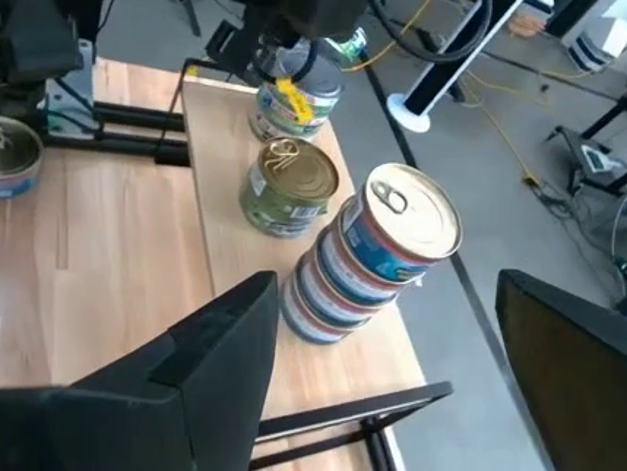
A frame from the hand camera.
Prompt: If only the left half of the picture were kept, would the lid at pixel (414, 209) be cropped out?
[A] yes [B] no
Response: [A]

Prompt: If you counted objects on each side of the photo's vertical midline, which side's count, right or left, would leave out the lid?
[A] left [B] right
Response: [A]

